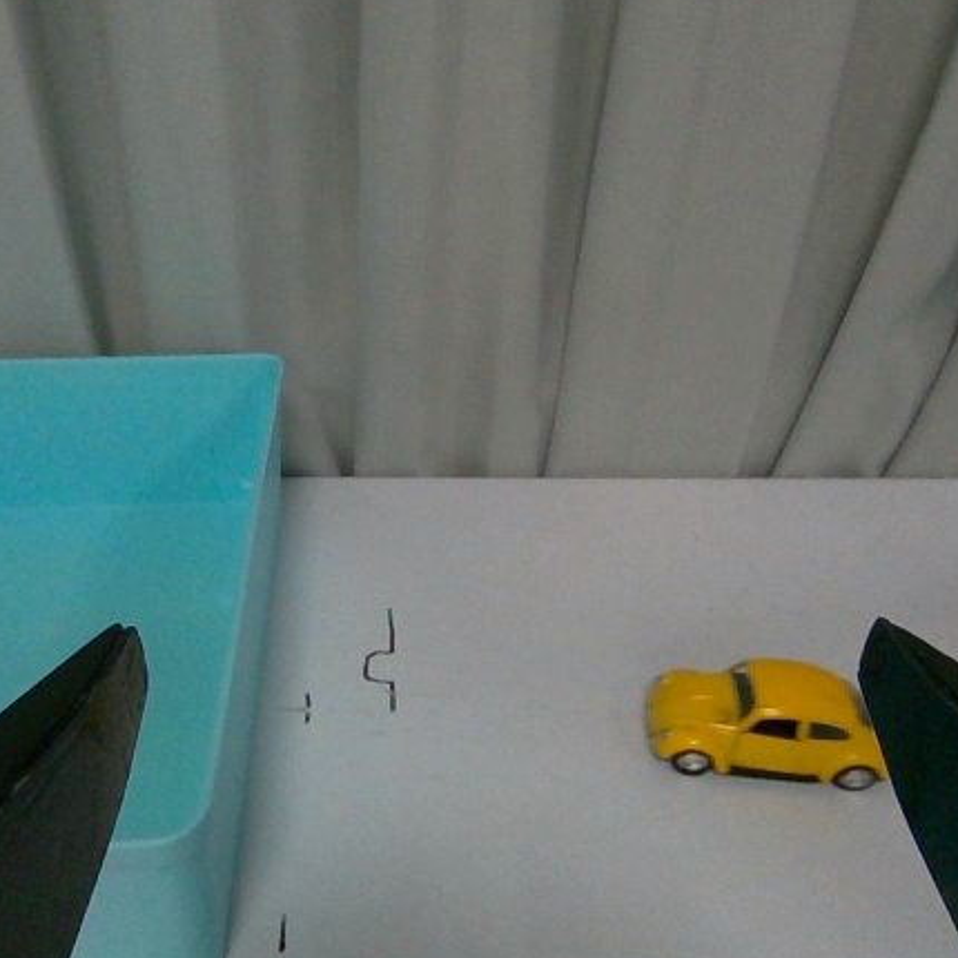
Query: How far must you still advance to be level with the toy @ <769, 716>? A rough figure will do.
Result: 19 centimeters.
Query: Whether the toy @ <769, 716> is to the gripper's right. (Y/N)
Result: Y.
